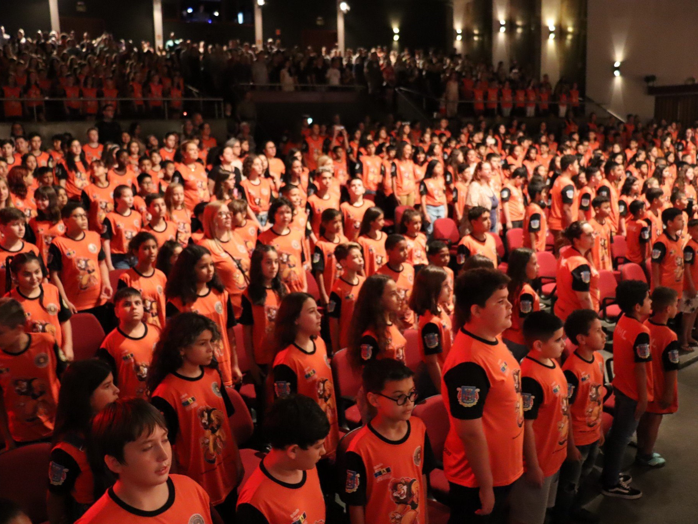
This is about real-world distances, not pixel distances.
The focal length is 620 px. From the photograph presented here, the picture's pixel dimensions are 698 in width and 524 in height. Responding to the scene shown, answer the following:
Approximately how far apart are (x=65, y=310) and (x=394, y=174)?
6.10 meters

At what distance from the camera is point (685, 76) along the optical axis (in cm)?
1828

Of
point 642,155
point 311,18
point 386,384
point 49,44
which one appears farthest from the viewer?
point 311,18

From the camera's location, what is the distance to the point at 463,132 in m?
13.1

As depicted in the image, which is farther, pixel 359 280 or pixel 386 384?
pixel 359 280

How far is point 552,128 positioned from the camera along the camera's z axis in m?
17.2

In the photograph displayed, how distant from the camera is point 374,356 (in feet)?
11.9

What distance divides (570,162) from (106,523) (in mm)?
7288

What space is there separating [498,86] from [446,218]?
10924 millimetres

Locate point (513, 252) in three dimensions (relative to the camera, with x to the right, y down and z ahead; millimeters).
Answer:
(1186, -65, 4440)

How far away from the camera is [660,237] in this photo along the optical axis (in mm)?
6151

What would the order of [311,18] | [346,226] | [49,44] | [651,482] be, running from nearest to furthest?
[651,482]
[346,226]
[49,44]
[311,18]

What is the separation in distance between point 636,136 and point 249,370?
1264 centimetres

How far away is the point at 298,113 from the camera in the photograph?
15.2 metres

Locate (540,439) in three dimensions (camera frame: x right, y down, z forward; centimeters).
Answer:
(95, 88, 305)

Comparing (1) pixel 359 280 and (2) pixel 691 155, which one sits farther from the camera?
(2) pixel 691 155

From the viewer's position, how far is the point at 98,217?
6.71m

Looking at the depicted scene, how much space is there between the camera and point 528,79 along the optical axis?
1919 cm

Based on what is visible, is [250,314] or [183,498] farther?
[250,314]

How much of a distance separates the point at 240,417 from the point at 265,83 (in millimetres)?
13122

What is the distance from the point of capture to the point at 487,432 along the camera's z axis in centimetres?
270

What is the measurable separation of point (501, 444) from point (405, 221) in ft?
9.86

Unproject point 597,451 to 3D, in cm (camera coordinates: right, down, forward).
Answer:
(145, 111, 360)
